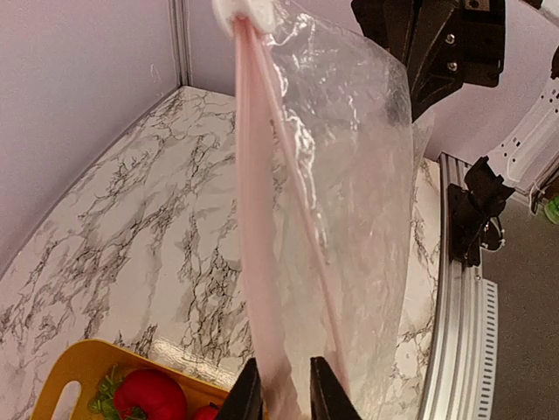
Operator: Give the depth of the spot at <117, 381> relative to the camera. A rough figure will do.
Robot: Relative to the camera, the spot at <117, 381> sits at a depth of 27cm.
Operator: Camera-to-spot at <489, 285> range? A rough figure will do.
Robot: The depth of the spot at <489, 285> is 44cm.
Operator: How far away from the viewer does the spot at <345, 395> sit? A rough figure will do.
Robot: The camera's distance to the spot at <345, 395> comes out to 7cm.
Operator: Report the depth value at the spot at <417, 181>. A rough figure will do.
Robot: By my estimate, the spot at <417, 181> is 59cm from the camera.
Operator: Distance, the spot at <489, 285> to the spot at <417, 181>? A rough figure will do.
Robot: The spot at <417, 181> lies at a distance from the spot at <489, 285> of about 26cm.
